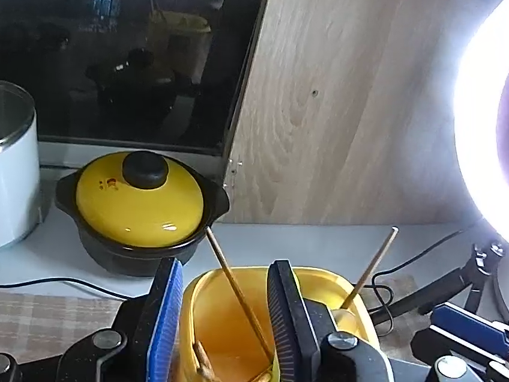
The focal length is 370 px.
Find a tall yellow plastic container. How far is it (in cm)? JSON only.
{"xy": [213, 316], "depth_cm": 27.9}
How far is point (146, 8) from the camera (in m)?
0.442
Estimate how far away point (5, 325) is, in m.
0.316
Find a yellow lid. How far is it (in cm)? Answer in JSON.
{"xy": [139, 199], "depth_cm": 37.6}
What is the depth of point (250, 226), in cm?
54.3
